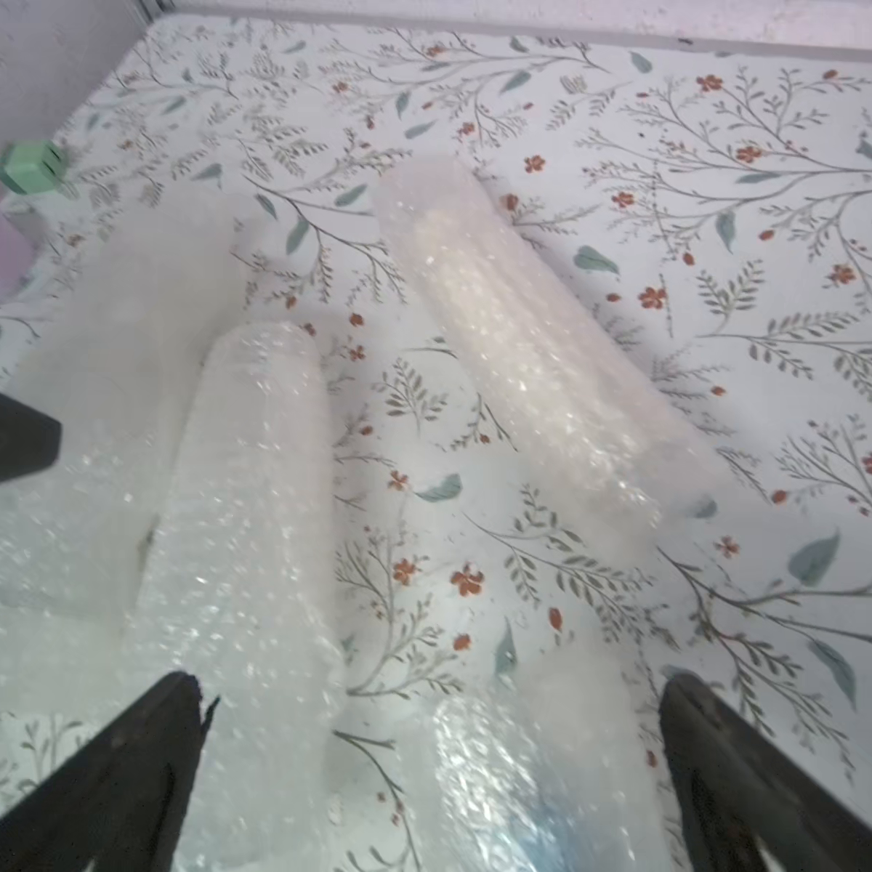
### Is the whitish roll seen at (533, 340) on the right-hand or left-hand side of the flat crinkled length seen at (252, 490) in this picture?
right

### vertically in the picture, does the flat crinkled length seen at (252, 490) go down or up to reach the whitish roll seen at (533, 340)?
up

